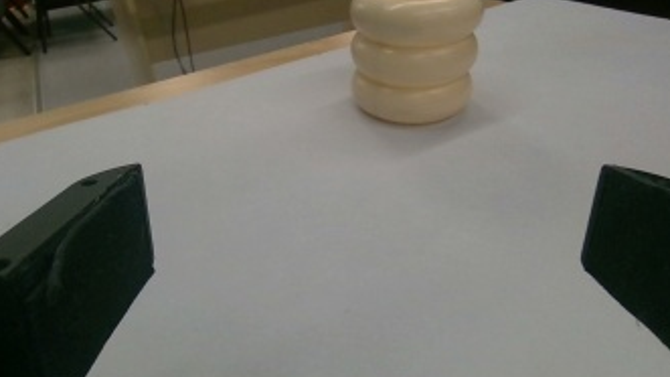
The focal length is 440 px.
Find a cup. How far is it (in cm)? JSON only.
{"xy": [417, 49], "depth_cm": 32.7}
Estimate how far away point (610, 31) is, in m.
0.519
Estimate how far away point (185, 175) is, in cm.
32.2
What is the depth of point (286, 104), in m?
0.410
